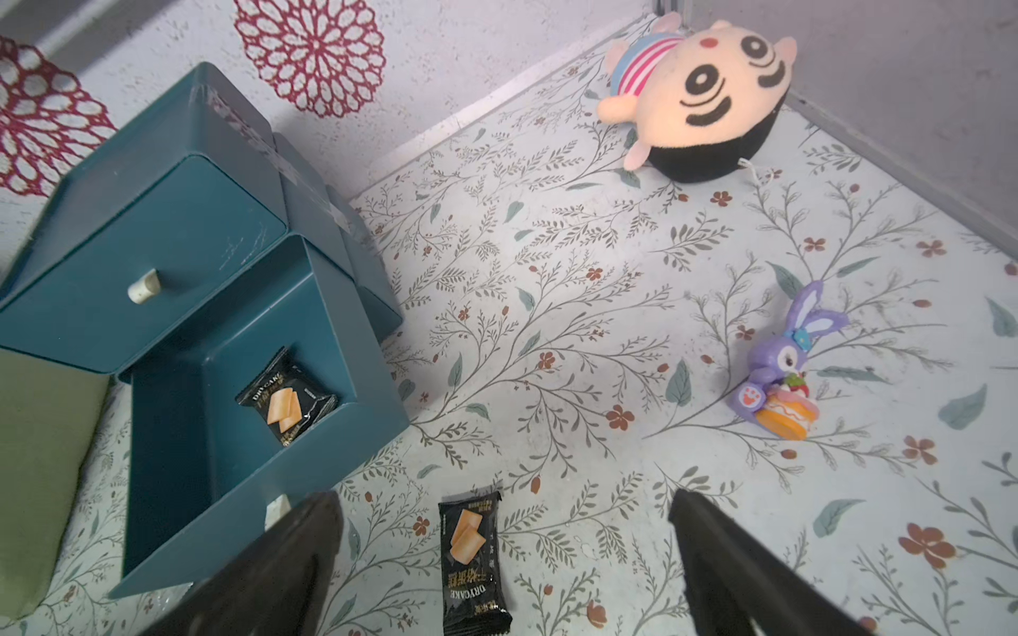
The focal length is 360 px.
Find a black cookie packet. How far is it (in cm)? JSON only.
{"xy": [475, 615], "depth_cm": 23.9}
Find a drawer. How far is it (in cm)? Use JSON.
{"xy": [196, 228], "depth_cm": 24.6}
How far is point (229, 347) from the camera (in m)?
0.36
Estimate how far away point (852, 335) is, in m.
0.25
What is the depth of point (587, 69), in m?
0.49
